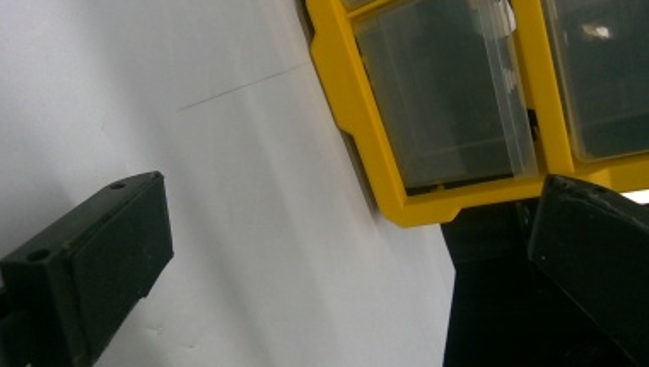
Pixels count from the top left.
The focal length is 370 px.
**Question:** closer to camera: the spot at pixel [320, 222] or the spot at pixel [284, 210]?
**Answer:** spot at pixel [284, 210]

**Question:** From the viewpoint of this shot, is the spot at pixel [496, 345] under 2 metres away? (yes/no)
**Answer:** Yes.

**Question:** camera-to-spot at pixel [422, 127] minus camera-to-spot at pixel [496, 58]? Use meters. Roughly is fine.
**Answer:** 0.04

